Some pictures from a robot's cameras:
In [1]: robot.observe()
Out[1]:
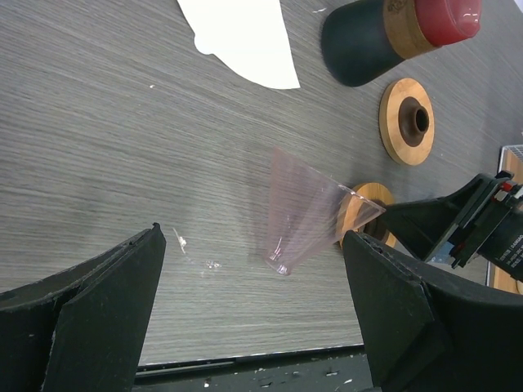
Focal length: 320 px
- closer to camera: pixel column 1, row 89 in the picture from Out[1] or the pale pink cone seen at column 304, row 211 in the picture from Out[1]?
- Pixel column 1, row 89 in the picture from Out[1] is closer to the camera.
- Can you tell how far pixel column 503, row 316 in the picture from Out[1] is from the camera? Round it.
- 2 inches.
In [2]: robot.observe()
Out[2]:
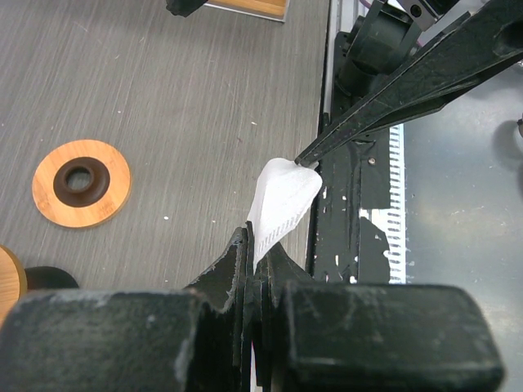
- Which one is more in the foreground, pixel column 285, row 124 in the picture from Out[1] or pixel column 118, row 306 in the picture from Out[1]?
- The nearer one is pixel column 118, row 306 in the picture from Out[1].
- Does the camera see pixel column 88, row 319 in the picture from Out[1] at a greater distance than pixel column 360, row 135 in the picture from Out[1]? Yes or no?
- no
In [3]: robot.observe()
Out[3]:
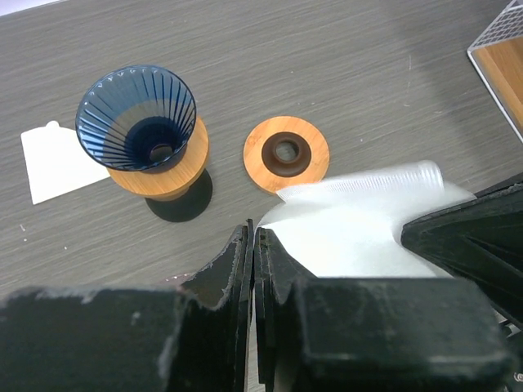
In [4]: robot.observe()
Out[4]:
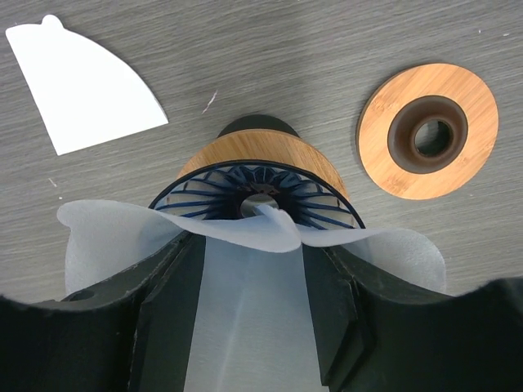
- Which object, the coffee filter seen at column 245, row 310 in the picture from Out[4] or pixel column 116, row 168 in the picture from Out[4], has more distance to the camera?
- It would be pixel column 116, row 168 in the picture from Out[4].
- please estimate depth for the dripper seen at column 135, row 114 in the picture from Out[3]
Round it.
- That's 12 inches.
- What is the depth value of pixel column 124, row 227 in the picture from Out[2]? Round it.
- Its depth is about 16 inches.
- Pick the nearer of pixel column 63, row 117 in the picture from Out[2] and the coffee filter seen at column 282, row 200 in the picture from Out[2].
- The coffee filter seen at column 282, row 200 in the picture from Out[2], I think.
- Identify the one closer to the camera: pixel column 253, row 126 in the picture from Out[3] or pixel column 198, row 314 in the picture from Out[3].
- That's pixel column 198, row 314 in the picture from Out[3].
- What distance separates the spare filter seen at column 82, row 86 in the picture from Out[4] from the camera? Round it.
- Depth: 12 inches.
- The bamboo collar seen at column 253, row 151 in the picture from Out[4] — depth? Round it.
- The bamboo collar seen at column 253, row 151 in the picture from Out[4] sits about 6 inches away.
